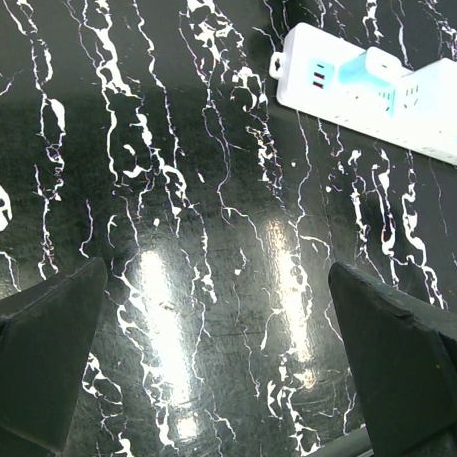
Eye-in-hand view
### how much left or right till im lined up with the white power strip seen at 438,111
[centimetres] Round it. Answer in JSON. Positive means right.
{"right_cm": 21}

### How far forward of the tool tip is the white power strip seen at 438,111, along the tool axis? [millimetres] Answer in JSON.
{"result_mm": 237}

